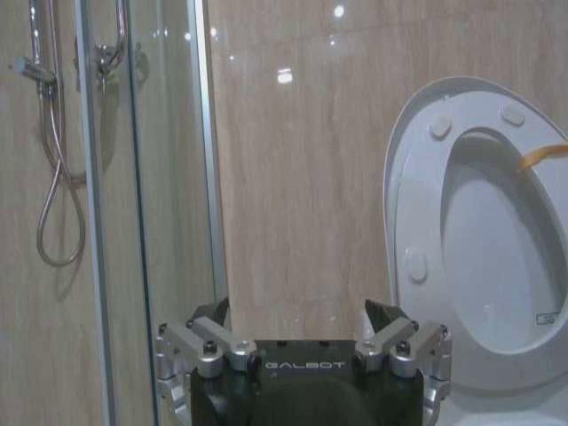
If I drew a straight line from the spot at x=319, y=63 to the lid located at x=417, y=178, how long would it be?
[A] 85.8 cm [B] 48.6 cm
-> [B]
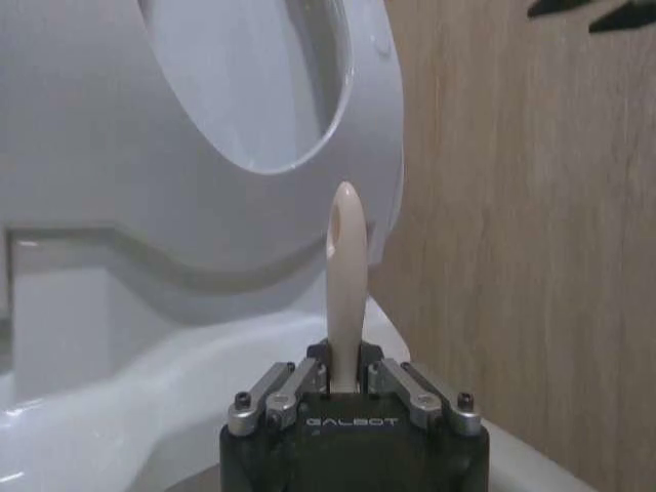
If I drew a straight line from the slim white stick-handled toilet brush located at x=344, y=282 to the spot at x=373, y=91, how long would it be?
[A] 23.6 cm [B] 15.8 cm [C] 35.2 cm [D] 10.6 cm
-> [A]
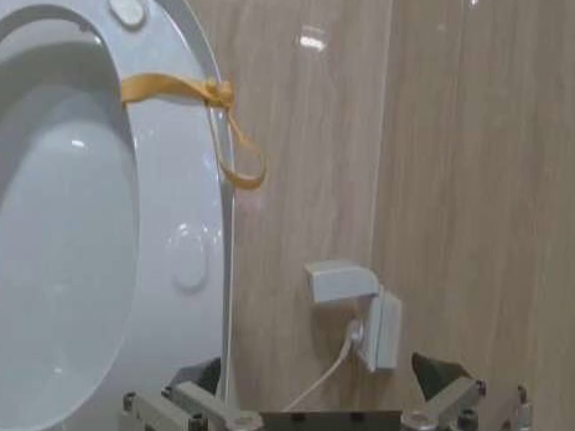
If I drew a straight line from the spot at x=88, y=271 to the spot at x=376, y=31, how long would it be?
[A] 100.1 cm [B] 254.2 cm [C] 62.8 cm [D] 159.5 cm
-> [C]
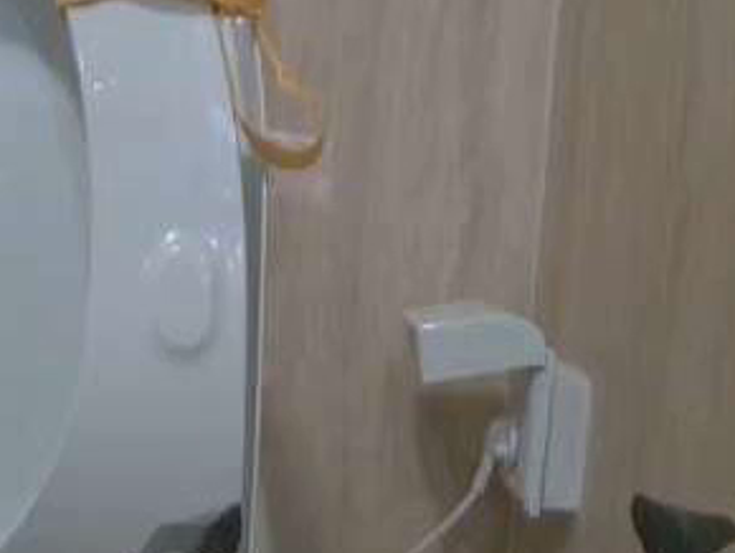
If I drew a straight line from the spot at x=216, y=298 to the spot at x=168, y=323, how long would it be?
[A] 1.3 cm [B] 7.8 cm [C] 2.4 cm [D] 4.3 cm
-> [C]
